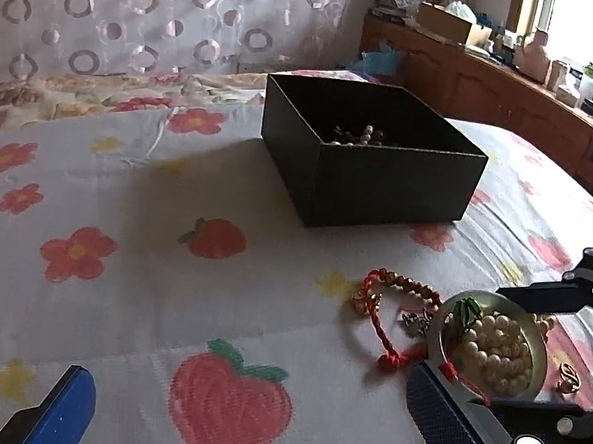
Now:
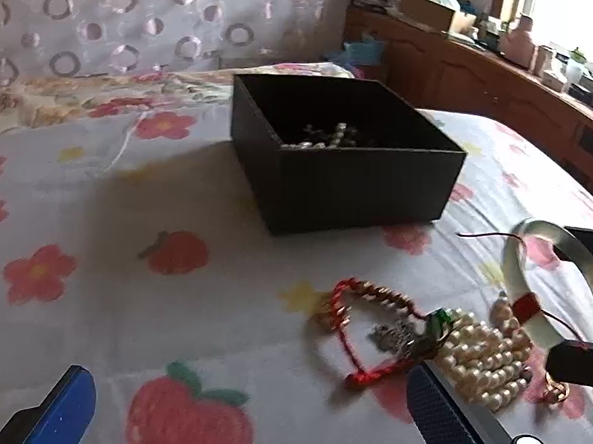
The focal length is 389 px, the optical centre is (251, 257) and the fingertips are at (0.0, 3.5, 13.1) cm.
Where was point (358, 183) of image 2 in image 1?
[388, 180]
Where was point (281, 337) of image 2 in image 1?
[317, 319]
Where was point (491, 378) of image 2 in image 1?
[510, 365]
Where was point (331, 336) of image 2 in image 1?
[365, 320]
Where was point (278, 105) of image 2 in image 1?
[311, 105]
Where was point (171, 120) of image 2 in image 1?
[203, 117]
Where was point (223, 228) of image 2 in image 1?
[258, 218]
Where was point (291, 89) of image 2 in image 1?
[322, 91]
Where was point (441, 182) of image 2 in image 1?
[463, 184]
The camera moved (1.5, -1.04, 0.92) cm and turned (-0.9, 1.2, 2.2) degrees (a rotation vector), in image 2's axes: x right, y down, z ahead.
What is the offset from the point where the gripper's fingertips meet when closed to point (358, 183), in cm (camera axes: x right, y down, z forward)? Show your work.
Match in image 1: (388, 180)
Lens distortion: too large to triangulate
Estimated depth ≈ 20.7 cm
Right of the camera ≈ 5.9 cm
Down from the camera ≈ -4.1 cm
Offset = (right, down, depth) - fingertips = (5.9, -4.1, 20.7) - (0.0, 3.5, 13.1) = (5.9, -7.6, 7.6) cm
Between the fingers? no
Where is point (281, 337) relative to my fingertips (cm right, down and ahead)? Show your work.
Match in image 1: (317, 319)
Lens distortion: small
With the camera's turn undone = (317, 319) rotated by (0.9, -1.2, -2.2) degrees = (311, 310)
Parallax in x = 311 - 281 = 30 px
Pixels from centre = 311 - 251 = 60 px
Depth = (focal length · move right - pixels from centre · move ahead) / parallax = (389 · 1.5 - 60 · 0.92) / 30 = (583.5 - 55.2) / 30 = 528.3 / 30 = 17.6 cm
Right of the camera = (x - centre x) · depth / focal length = (281 - 251) · 17.6 / 389 = 1.4 cm
Down from the camera = (y - centre y) · depth / focal length = (337 - 257) · 17.6 / 389 = 3.6 cm
Offset = (right, down, depth) - fingertips = (1.4, 3.6, 17.6) - (0.0, 3.5, 13.1) = (1.4, 0.1, 4.5) cm
Between the fingers? no
